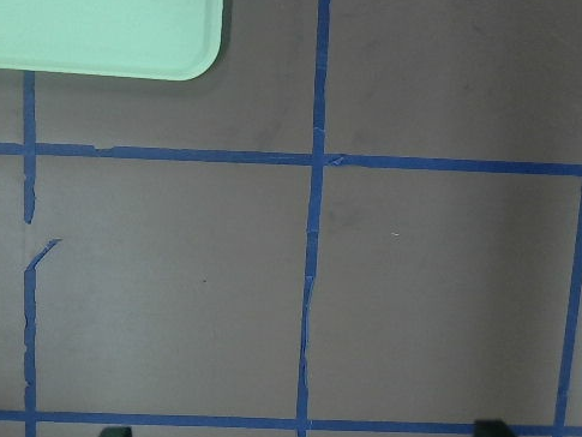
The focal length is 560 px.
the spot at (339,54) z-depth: 0.48 meters
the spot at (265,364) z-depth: 0.50 meters
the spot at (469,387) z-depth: 0.52 meters
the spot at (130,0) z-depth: 0.46 meters
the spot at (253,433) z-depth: 0.50 meters
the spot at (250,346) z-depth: 0.50 meters
